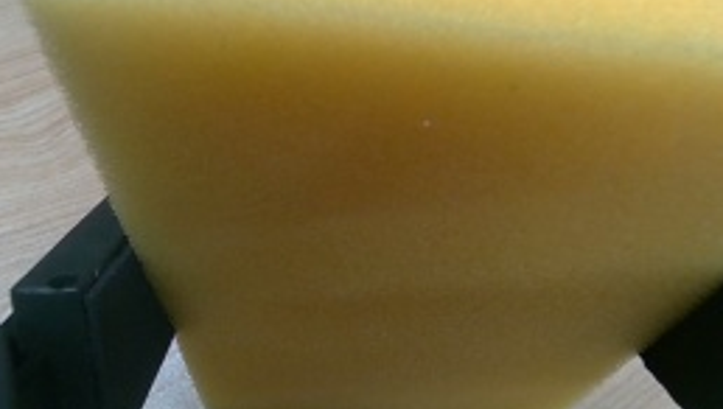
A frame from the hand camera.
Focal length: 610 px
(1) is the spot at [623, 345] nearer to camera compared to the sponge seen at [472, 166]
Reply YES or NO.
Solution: NO
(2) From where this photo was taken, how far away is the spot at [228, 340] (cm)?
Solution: 8.0 cm
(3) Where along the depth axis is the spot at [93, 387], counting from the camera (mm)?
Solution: 67 mm
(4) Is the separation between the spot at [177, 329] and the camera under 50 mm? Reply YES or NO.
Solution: NO
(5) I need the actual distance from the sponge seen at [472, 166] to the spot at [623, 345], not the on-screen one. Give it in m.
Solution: 0.041 m
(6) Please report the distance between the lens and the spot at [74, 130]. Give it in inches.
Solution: 6.7 in
